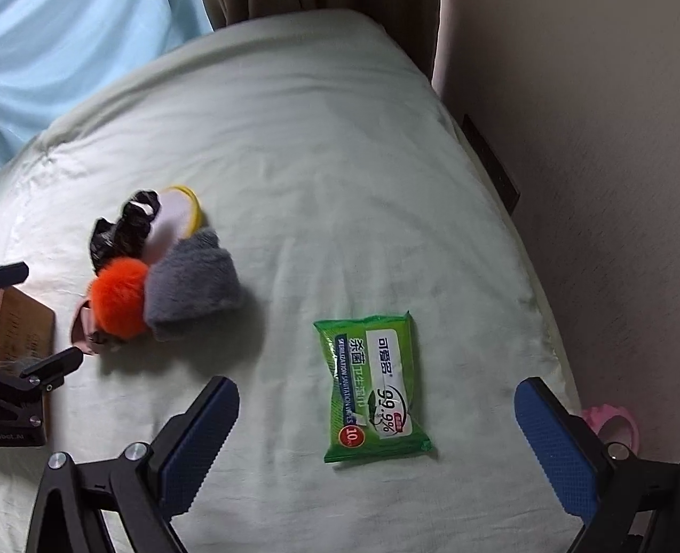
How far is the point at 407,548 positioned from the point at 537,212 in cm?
49.3

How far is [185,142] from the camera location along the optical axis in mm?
393

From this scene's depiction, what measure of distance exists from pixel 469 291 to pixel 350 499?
194mm

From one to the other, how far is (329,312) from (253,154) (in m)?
0.22

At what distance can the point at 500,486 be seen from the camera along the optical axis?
0.19 meters

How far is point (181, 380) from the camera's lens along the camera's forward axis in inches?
10.17

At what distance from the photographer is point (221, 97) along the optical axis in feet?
1.40

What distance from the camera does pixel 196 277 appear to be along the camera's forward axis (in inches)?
9.30

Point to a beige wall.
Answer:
[640, 135]

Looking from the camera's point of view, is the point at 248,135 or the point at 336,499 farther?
the point at 248,135

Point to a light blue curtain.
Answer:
(70, 30)

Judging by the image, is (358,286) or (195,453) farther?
(358,286)

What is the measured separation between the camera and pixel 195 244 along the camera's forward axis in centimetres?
24.7

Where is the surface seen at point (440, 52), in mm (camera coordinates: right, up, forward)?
(217, 525, 612)

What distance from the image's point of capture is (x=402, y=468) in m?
0.21

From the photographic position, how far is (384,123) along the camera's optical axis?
36.2 centimetres

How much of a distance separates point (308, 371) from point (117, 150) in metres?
0.47

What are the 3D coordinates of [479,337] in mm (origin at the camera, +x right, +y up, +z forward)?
(112, -49, 245)

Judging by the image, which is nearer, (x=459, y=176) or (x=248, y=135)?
(x=459, y=176)
